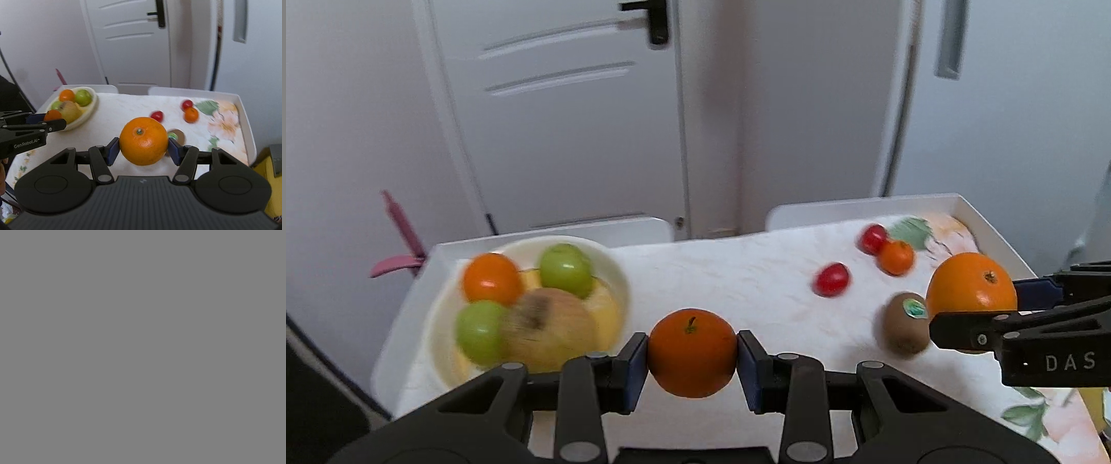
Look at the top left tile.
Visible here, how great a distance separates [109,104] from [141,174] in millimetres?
246

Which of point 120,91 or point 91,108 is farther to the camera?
point 120,91

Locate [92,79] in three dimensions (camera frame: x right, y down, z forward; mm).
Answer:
(-558, -323, 1384)

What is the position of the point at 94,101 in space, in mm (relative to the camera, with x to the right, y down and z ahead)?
(-144, -21, 374)

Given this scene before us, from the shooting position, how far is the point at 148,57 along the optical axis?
3.992 feet

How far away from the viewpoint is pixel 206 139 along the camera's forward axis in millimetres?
270

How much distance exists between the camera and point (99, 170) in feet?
0.206

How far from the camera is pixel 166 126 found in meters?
0.314

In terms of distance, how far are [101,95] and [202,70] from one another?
400mm

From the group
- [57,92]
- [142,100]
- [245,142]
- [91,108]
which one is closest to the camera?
[245,142]

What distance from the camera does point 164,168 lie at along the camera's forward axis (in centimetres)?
23.7

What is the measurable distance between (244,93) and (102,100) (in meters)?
0.504

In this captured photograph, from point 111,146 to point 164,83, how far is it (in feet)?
4.353

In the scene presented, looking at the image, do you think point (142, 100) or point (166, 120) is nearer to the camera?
point (166, 120)

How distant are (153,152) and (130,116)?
243 millimetres

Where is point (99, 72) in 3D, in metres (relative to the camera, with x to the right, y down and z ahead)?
(-0.506, -0.426, 1.471)

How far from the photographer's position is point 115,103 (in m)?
0.403

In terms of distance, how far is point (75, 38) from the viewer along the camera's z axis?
1006 mm

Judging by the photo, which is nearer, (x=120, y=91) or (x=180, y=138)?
(x=180, y=138)

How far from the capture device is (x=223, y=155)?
0.076 m

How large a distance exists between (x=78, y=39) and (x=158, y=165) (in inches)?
50.88

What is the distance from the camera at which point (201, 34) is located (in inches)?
16.93

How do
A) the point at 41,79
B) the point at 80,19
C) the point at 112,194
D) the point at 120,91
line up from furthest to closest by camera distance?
1. the point at 120,91
2. the point at 80,19
3. the point at 41,79
4. the point at 112,194
